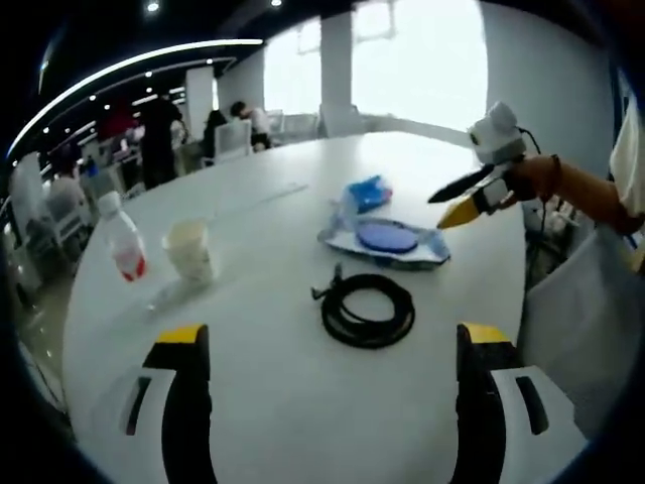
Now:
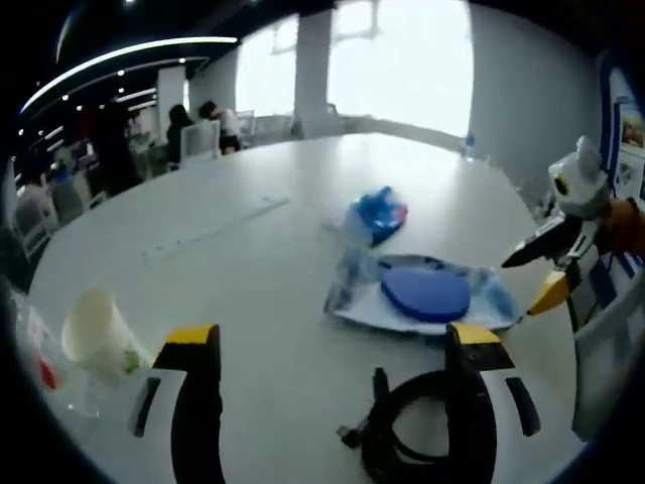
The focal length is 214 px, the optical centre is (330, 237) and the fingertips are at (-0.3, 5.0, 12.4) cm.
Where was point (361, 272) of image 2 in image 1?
[344, 225]
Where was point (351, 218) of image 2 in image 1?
[346, 195]
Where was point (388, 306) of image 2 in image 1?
[357, 242]
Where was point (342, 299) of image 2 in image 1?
[329, 235]
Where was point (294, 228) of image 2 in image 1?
[309, 206]
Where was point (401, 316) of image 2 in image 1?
[364, 247]
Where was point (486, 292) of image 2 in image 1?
[430, 242]
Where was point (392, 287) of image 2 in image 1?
[362, 233]
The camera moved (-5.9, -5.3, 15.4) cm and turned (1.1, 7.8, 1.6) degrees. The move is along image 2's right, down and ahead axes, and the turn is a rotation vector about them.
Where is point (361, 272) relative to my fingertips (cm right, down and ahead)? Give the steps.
In image 1: (344, 225)
Lens distortion: small
With the camera's turn undone = (344, 225) rotated by (-1.1, -7.8, -1.6) degrees = (315, 229)
Disparity in x = 315 − 361 = -46 px
Pixels from centre = 315 − 330 = -15 px
Depth = (focal length × move right − pixels from centre × move ahead) ÷ disparity = (214 × (-5.9) − (-15) × 15.4) ÷ (-46) = (-1262.6 − (-231)) ÷ (-46) = -1031.6 ÷ (-46) = 22.4 cm
Right of the camera = (x − centre x) × depth ÷ focal length = (361 − 330) × 22.4 ÷ 214 = 3.2 cm
Down from the camera = (y − centre y) × depth ÷ focal length = (272 − 237) × 22.4 ÷ 214 = 3.7 cm
Offset = (right, down, depth) − fingertips = (3.2, 3.7, 22.4) − (-0.3, 5.0, 12.4) = (3.5, -1.3, 10.0) cm
Between the fingers? no
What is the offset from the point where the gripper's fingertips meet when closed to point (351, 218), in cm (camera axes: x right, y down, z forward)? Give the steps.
In image 1: (346, 195)
Lens distortion: small
With the camera's turn undone = (346, 195) rotated by (-1.1, -7.8, -1.6) degrees = (316, 199)
Disparity in x = 316 − 351 = -35 px
Pixels from centre = 316 − 330 = -14 px
Depth = (focal length × move right − pixels from centre × move ahead) ÷ disparity = (214 × (-5.9) − (-14) × 15.4) ÷ (-35) = (-1262.6 − (-215.6)) ÷ (-35) = -1047 ÷ (-35) = 29.9 cm
Right of the camera = (x − centre x) × depth ÷ focal length = (351 − 330) × 29.9 ÷ 214 = 2.9 cm
Down from the camera = (y − centre y) × depth ÷ focal length = (218 − 237) × 29.9 ÷ 214 = -2.7 cm
Offset = (right, down, depth) − fingertips = (2.9, -2.7, 29.9) − (-0.3, 5.0, 12.4) = (3.2, -7.7, 17.5) cm
Between the fingers? no
